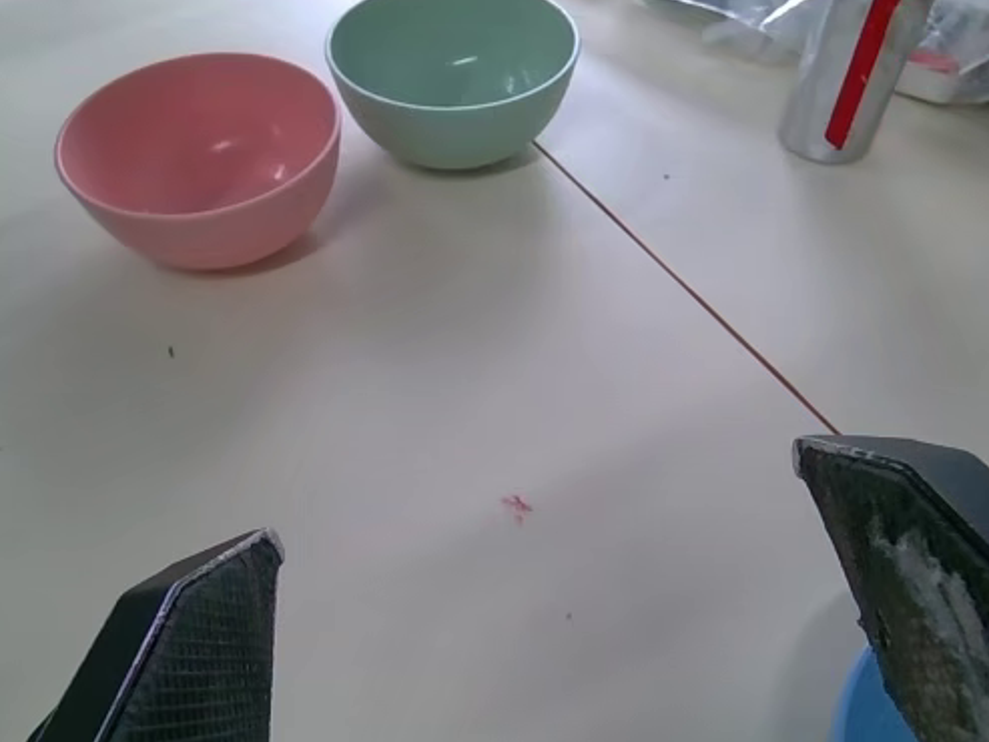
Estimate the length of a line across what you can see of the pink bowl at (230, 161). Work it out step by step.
Real span ~ 12.3 cm
Endpoints: (57, 161), (336, 161)
Span in the image = 336 - 57 = 279 px
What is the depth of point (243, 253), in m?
0.362
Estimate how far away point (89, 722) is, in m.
0.063
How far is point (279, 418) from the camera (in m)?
0.327
